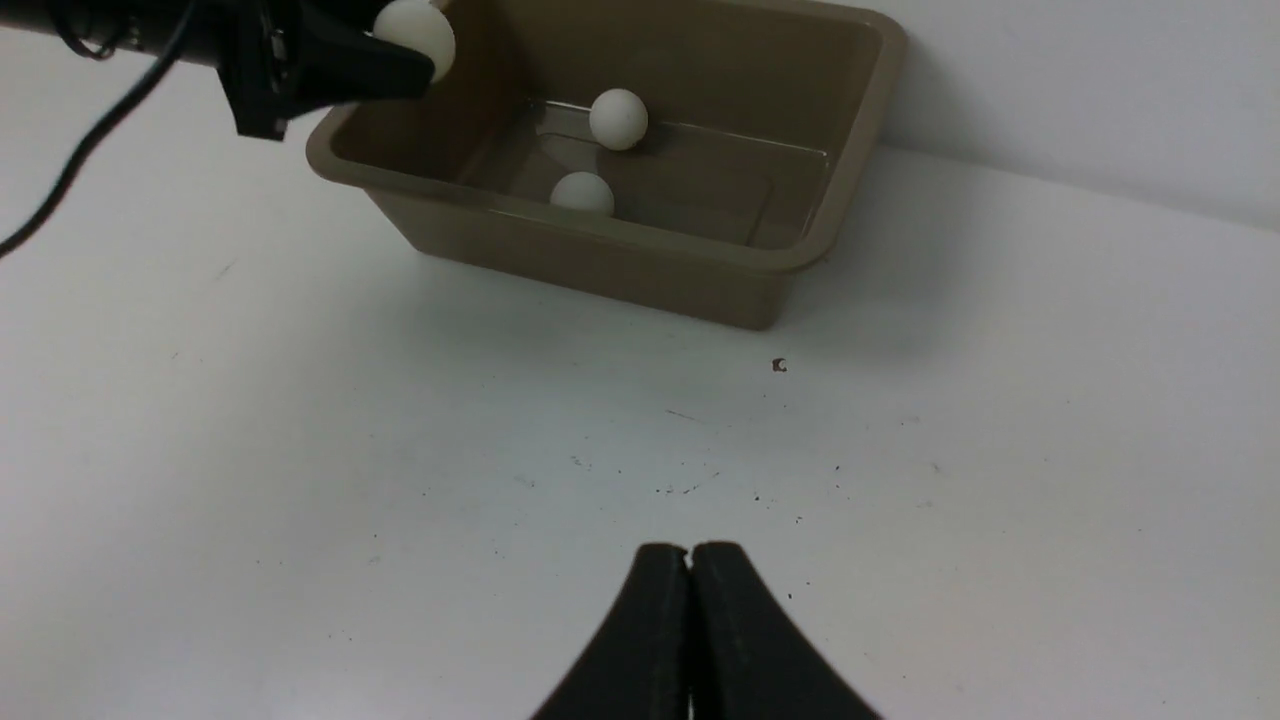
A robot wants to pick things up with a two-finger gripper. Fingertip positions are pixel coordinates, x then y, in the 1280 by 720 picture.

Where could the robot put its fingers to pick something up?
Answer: [[574, 135], [662, 139]]

